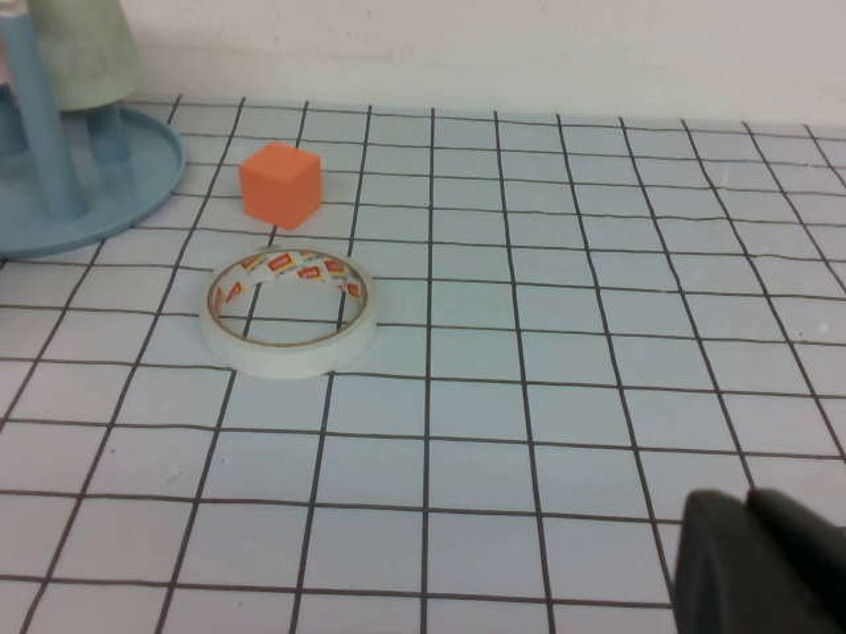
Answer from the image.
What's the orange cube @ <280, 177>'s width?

The width across the orange cube @ <280, 177> works out to 4.9 centimetres.

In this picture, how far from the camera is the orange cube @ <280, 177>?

The orange cube @ <280, 177> lies at roughly 48.3 centimetres from the camera.

